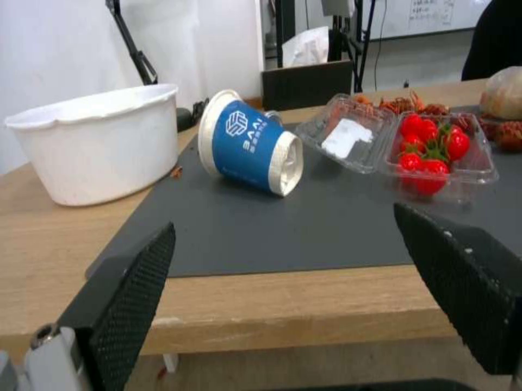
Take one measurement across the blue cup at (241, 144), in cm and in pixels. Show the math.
Actual size ≈ 13.6 cm
Edge pixels: (201, 119), (299, 180)
Apparent size = sqrt((299 - 201)^2 + (180 - 119)^2) = 115 px
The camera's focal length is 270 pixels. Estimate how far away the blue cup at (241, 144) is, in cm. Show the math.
Distance = focal length * actual size / apparent size = 270 * 13.6 / 115 = 31.9 cm
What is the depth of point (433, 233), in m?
0.093
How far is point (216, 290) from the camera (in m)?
0.211
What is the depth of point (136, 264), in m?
0.088
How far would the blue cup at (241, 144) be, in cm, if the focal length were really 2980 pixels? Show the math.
Distance = focal length * actual size / apparent size = 2980 * 13.6 / 115 = 352.4 cm
